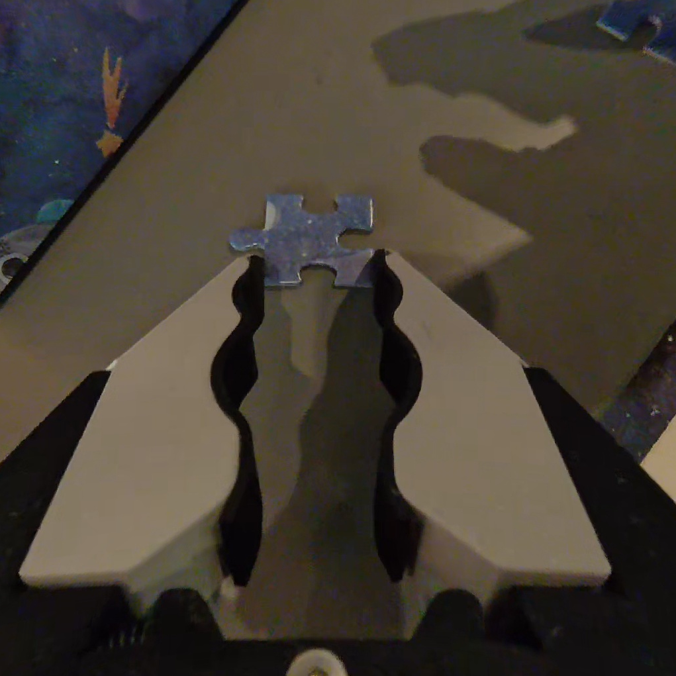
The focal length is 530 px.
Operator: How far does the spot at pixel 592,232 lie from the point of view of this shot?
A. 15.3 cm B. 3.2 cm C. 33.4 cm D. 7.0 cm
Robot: A. 15.3 cm
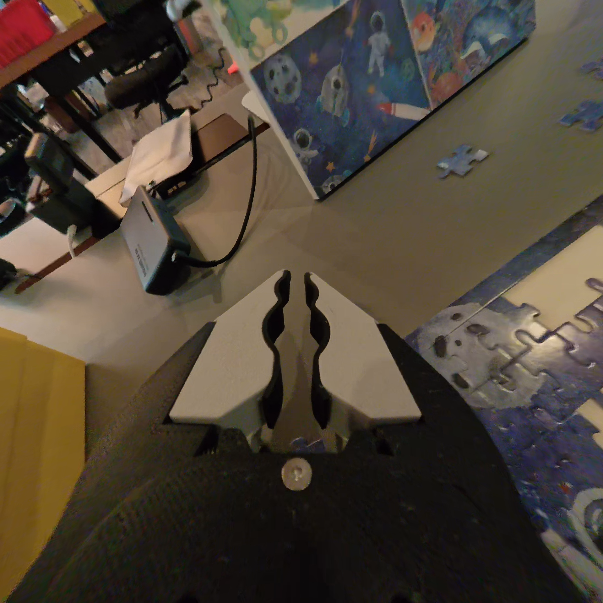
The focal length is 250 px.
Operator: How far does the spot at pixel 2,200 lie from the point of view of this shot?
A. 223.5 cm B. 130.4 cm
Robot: B. 130.4 cm
